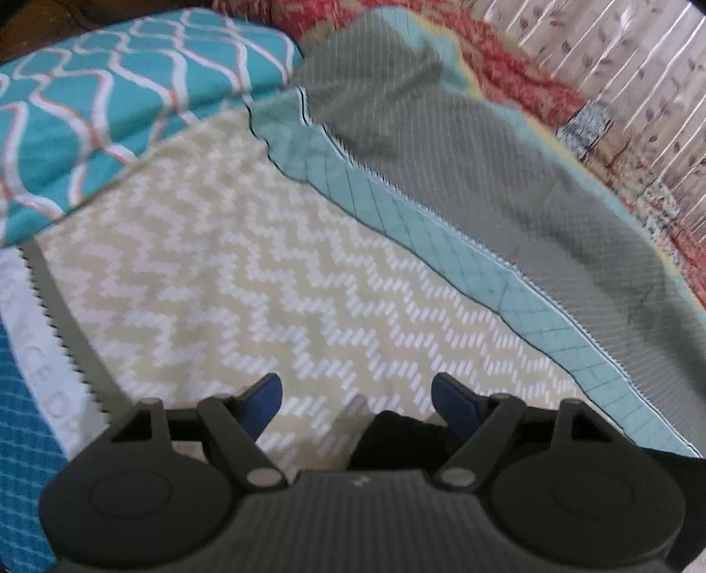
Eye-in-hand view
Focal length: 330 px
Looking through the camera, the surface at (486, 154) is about 43.4cm away.
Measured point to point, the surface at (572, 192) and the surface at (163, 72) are 57.6cm apart.
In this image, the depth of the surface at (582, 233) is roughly 41.1cm.
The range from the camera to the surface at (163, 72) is 24.1cm.
